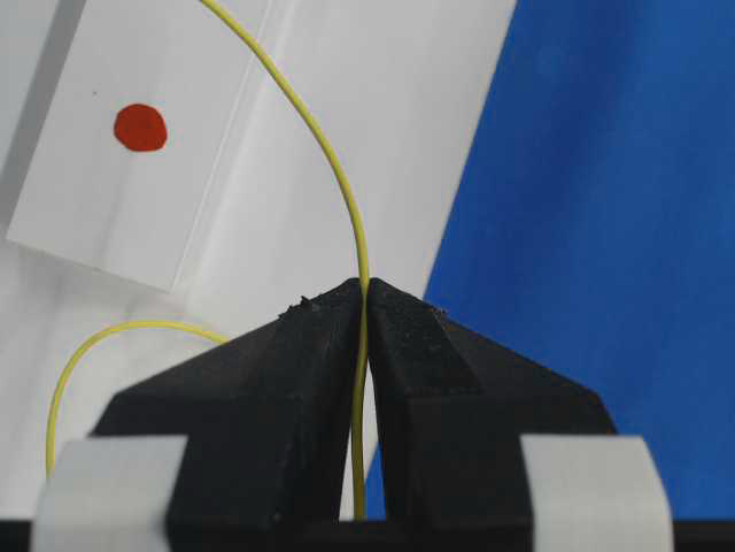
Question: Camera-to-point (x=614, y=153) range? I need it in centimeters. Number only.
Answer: 29.3

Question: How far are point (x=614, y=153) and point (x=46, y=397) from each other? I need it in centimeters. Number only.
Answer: 23.0

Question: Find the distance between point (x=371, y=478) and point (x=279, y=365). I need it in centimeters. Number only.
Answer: 20.1

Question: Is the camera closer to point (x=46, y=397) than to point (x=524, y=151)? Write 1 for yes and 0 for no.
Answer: 1

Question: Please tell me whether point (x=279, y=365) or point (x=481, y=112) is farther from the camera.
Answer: point (x=481, y=112)

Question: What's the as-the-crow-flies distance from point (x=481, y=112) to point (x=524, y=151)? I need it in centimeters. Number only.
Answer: 2.3

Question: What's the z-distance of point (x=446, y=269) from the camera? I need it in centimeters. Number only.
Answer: 27.6

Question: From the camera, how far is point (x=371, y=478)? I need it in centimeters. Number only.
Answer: 27.9

